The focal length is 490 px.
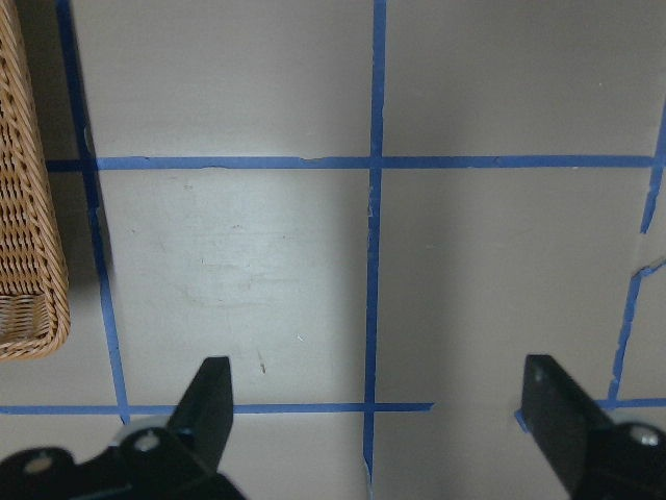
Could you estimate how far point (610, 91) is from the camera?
387 mm

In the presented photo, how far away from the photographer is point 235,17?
36.4cm

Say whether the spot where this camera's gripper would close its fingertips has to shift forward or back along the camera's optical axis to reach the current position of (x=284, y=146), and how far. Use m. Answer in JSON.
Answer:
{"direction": "forward", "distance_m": 0.235}

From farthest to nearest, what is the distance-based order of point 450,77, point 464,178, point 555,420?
point 464,178, point 450,77, point 555,420

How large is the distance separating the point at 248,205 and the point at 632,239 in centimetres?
33.5

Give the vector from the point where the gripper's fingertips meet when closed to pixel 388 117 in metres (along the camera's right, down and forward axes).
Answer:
(0.026, -0.143, 0.230)

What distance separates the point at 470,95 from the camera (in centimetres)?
38.5

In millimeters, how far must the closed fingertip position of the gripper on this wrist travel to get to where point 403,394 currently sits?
330

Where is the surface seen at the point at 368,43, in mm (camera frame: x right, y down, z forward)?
(21, -157, 372)

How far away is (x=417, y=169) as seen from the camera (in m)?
0.403

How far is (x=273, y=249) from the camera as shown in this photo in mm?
421

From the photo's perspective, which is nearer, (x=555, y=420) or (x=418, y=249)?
(x=555, y=420)

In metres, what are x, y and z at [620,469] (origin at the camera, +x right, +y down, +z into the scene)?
(0.050, 0.040, 0.087)

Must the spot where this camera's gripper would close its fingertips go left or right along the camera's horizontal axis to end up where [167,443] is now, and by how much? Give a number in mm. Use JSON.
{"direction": "left", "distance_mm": 47}

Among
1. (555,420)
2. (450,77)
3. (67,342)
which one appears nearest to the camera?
(555,420)

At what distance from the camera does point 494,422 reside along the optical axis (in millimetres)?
482

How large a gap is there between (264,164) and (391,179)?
4.15 inches

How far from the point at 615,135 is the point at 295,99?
0.263 metres

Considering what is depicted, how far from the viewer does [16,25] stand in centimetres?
32.6

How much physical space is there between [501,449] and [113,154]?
455 millimetres

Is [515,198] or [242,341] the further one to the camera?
[242,341]

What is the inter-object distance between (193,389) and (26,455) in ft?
0.123

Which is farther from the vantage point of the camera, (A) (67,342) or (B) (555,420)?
(A) (67,342)

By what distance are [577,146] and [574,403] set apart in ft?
1.116

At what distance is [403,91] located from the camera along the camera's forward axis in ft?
1.258

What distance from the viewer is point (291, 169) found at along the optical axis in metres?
0.400

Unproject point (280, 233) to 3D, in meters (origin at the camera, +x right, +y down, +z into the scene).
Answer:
(-0.052, -0.012, 0.417)
